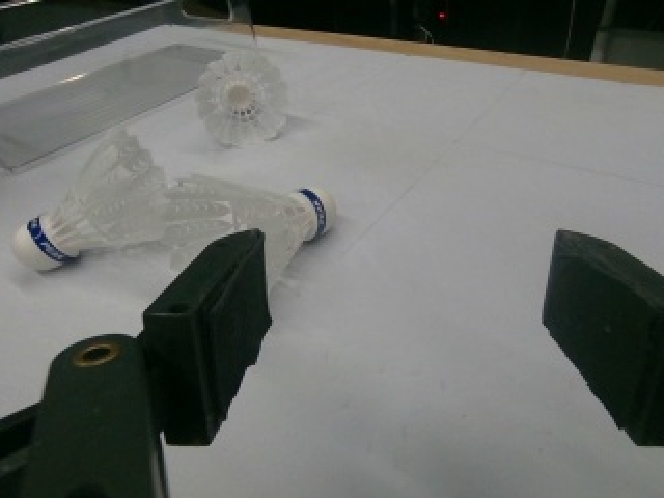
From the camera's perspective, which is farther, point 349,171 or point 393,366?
point 349,171

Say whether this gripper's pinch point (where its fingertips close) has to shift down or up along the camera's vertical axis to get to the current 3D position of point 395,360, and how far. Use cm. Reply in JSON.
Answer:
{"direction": "down", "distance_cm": 3.6}

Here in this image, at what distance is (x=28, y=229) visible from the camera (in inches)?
9.03

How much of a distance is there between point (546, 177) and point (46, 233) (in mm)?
265

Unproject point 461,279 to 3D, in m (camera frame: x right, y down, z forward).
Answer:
(0.059, 0.014, 0.199)

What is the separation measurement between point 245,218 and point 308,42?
1.289 feet

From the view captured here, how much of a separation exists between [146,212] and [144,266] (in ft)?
0.095

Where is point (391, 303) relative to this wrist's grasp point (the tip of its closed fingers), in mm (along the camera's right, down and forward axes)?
(7, 17, 84)

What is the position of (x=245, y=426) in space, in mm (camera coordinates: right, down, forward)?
(-30, 62, 160)

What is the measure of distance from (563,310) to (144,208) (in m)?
0.196

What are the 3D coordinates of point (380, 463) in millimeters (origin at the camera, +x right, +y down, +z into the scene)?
(16, 68, 142)

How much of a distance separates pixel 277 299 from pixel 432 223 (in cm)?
9.0

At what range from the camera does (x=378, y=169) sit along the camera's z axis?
0.281 m

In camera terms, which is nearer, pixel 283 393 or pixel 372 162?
pixel 283 393

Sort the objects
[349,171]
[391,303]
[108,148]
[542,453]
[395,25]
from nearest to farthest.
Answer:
[542,453], [391,303], [108,148], [349,171], [395,25]

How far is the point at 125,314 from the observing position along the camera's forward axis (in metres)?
0.211

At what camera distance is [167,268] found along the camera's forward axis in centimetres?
23.3

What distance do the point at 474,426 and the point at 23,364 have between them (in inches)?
7.15

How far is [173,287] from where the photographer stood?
8.0 cm

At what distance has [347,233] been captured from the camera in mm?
236

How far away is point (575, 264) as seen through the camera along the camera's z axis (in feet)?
0.275

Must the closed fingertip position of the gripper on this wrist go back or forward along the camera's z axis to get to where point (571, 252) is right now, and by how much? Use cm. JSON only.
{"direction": "back", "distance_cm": 2.6}

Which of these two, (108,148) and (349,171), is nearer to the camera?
(108,148)

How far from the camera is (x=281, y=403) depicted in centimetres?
16.4

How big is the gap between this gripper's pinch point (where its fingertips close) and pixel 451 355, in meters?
0.074

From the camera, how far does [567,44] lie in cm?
132.2

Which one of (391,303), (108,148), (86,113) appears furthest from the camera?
(86,113)
